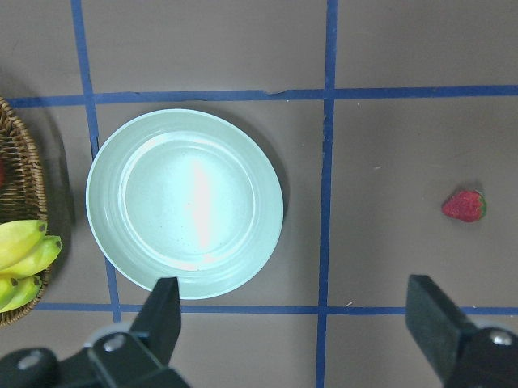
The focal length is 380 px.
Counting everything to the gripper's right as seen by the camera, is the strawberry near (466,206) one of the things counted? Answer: yes
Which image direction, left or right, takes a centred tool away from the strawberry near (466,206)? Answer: left
